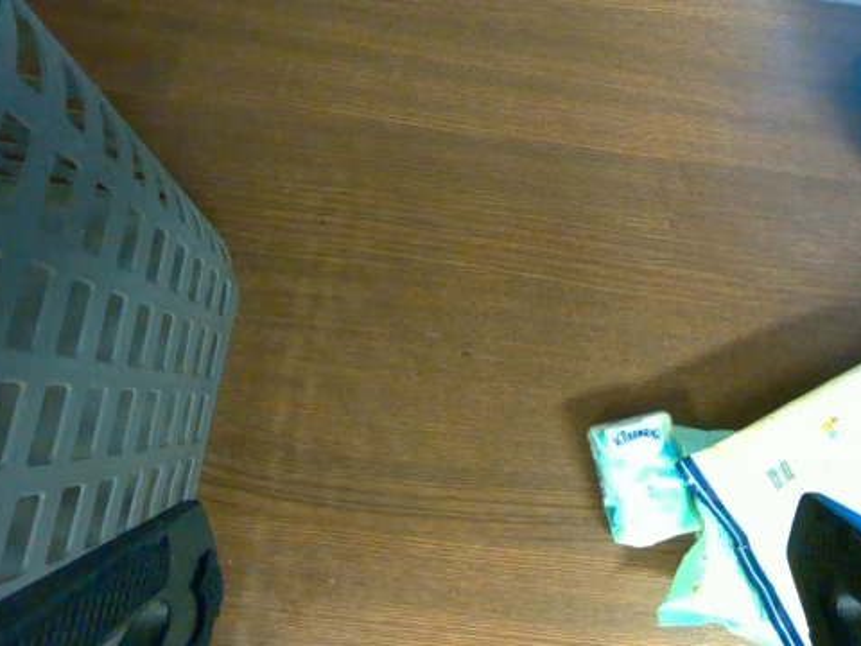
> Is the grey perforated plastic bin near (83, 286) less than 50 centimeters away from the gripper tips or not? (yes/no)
yes
